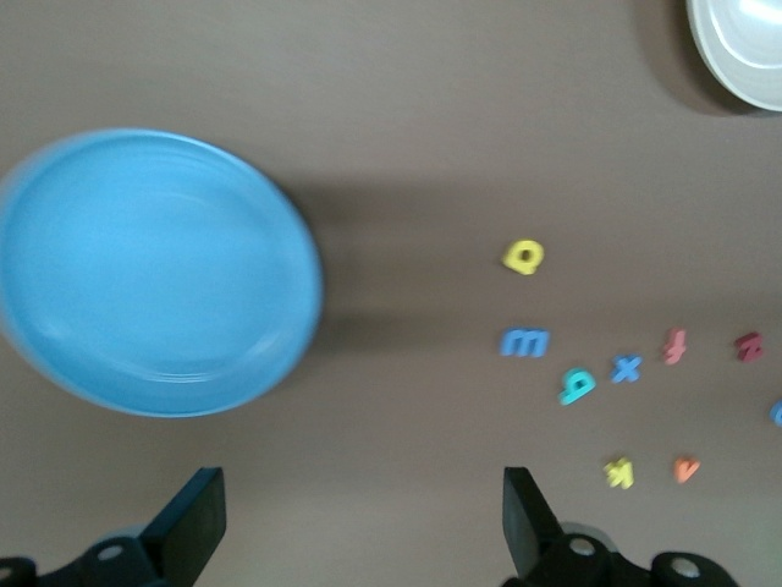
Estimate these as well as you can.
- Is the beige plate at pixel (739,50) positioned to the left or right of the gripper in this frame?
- Right.
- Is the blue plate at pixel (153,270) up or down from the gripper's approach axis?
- Up.
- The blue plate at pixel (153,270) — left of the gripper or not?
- Yes.
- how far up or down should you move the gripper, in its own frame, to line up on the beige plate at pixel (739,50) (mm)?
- 219 mm up.
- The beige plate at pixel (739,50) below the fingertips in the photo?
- No.
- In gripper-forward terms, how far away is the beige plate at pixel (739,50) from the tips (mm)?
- Roughly 182 mm.
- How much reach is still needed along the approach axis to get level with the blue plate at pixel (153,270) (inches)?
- Roughly 6.3 in.
